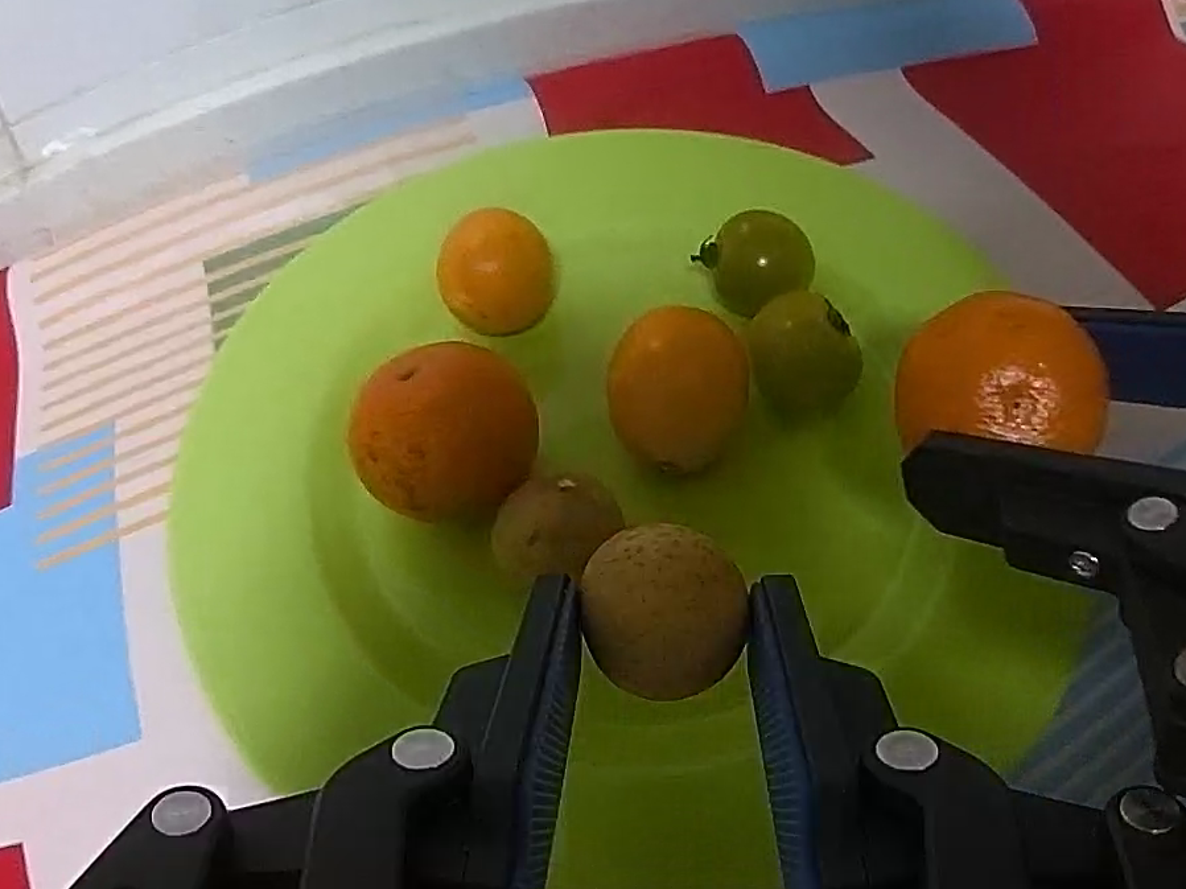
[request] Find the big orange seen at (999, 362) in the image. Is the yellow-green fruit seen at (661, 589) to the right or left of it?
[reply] left
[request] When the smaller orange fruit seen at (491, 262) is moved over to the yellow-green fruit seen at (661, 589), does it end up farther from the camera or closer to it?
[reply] closer
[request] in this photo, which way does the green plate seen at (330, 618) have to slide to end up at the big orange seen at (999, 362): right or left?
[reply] right
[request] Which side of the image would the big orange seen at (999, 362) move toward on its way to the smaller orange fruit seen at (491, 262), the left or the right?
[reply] left
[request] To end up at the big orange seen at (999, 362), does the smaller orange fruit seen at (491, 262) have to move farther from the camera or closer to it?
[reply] closer
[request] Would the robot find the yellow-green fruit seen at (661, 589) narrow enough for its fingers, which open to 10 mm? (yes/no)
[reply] no
